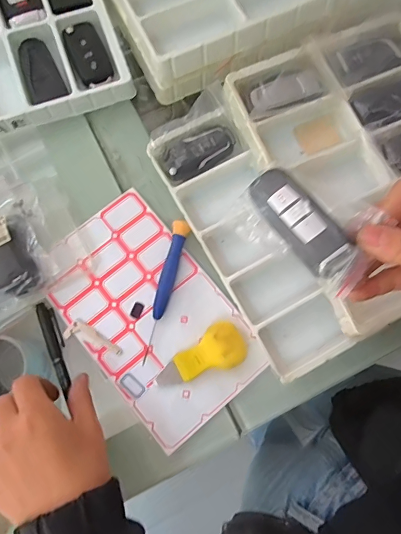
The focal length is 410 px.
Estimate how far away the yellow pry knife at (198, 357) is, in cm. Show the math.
Opposite edges: (160, 386), (234, 324)
True span across the view ≈ 8.0 cm
Apparent span = √((234 − 160)² + (386 − 324)²) = 97 px
Depth = focal length × true span / apparent span = 410 × 8.0 / 97 = 33.8 cm
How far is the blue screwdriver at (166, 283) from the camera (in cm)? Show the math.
Opposite edges: (179, 219), (143, 364)
True span across the view ≈ 12.8 cm
Apparent span = √((179 − 143)² + (364 − 219)²) = 149 px
Depth = focal length × true span / apparent span = 410 × 12.8 / 149 = 35.2 cm
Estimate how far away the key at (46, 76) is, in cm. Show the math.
Opposite edges: (30, 38), (50, 100)
True span across the view ≈ 6.1 cm
Apparent span = √((50 − 30)² + (100 − 38)²) = 65 px
Depth = focal length × true span / apparent span = 410 × 6.1 / 65 = 38.5 cm
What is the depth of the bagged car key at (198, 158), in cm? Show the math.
Opposite edges: (163, 170), (232, 135)
True span across the view ≈ 6.9 cm
Apparent span = √((232 − 163)² + (170 − 135)²) = 77 px
Depth = focal length × true span / apparent span = 410 × 6.9 / 77 = 36.7 cm
